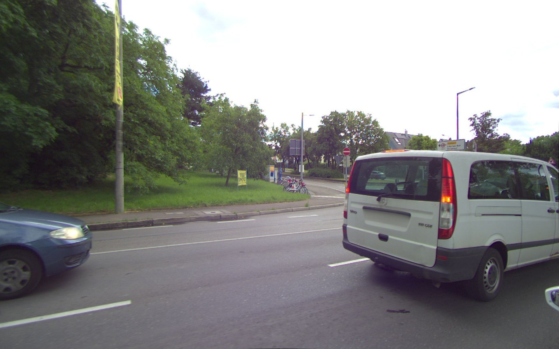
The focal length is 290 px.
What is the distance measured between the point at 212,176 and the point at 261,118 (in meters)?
9.87

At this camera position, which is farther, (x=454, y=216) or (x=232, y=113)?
(x=232, y=113)

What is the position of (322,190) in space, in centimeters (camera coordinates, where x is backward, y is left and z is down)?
(-2521, -357, 117)

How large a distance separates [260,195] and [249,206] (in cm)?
341

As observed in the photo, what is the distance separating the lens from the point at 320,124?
49.5 metres

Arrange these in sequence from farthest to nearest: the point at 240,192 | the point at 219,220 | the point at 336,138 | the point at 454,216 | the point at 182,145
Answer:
the point at 336,138 > the point at 182,145 > the point at 240,192 > the point at 219,220 > the point at 454,216

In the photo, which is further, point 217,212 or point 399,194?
point 217,212

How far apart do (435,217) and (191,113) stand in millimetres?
48336

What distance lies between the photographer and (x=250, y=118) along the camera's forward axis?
24.0m

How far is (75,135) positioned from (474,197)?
19896 millimetres

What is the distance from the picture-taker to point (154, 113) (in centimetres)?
1387

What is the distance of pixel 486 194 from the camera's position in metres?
3.49

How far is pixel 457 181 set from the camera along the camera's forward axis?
132 inches

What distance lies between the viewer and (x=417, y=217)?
3.44 meters

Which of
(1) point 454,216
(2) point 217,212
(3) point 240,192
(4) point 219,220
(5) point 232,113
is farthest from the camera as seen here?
(5) point 232,113

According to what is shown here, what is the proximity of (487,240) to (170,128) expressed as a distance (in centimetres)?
1596

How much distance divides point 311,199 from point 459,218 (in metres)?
14.3

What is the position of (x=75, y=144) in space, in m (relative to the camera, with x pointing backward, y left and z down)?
(-17.73, 12.74, -1.92)

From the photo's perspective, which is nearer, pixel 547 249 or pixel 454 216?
pixel 454 216

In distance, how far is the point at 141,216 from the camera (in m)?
9.82

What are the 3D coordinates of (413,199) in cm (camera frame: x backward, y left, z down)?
(-348, -161, 27)

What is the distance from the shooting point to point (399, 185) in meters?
3.83

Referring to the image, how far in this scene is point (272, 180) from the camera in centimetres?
2986
